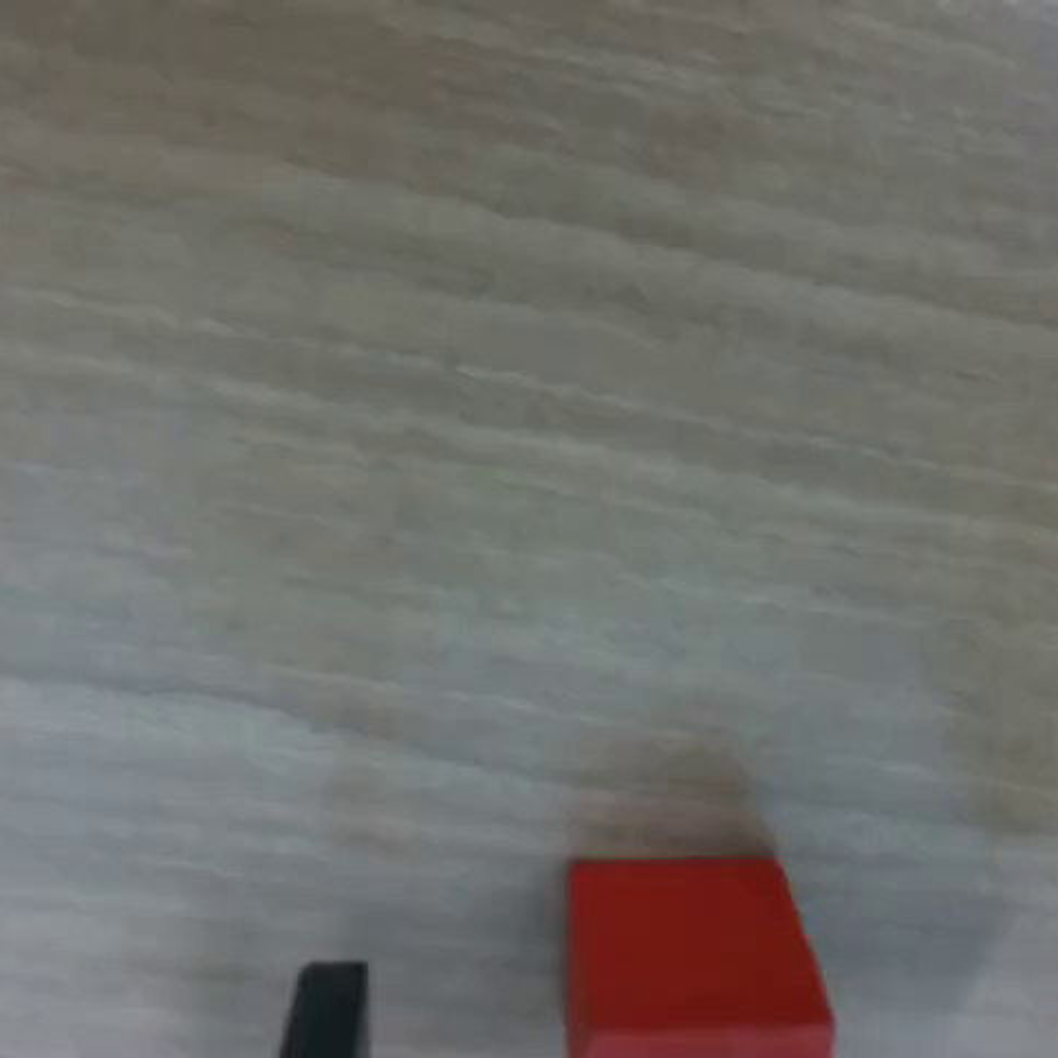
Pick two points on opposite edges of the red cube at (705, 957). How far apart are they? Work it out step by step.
Real size: about 2.6 cm
Endpoints: (569, 957), (814, 957)
Size in pixels = 814 - 569 = 245 px
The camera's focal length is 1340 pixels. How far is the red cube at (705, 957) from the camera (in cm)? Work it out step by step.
Depth = focal length * real size / size in pixels = 1340 * 2.6 / 245 = 14.2 cm
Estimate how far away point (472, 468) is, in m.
0.14
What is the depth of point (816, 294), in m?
0.13
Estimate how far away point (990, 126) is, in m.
0.12
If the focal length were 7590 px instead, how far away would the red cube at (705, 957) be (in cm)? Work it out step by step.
Depth = focal length * real size / size in pixels = 7590 * 2.6 / 245 = 80.5 cm
